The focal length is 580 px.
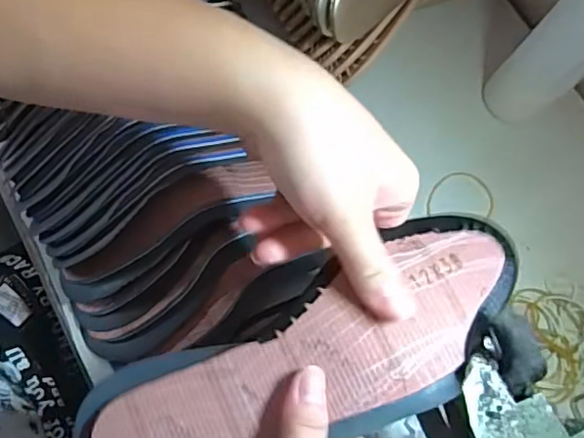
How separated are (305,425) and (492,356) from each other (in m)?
0.105

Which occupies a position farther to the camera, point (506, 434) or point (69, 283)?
point (69, 283)

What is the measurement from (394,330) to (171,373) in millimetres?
114

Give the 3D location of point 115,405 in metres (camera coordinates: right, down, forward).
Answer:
(-0.092, 0.096, 0.279)

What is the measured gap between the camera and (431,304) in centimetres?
30.0

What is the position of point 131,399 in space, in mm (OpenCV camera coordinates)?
(-83, 93, 280)

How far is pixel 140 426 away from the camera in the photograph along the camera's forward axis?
275 mm

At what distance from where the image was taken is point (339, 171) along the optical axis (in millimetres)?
267

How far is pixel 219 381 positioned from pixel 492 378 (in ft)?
0.452

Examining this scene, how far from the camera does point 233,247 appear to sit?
461 millimetres

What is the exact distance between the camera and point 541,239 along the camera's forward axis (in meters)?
0.546

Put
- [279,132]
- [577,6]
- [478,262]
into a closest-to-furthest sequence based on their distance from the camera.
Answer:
[279,132] < [478,262] < [577,6]

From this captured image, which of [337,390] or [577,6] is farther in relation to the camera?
[577,6]

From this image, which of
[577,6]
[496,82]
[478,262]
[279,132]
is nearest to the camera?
[279,132]

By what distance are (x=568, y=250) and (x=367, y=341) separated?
33.0 cm

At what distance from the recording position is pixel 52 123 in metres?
0.433

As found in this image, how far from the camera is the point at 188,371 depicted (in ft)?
0.941

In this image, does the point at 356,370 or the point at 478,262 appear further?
the point at 478,262

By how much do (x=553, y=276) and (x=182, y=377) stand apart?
37.2 cm

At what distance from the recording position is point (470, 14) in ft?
2.037

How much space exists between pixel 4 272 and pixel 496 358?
0.439m

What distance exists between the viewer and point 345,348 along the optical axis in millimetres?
286

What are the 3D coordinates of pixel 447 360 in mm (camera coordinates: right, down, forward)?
(73, 70, 288)
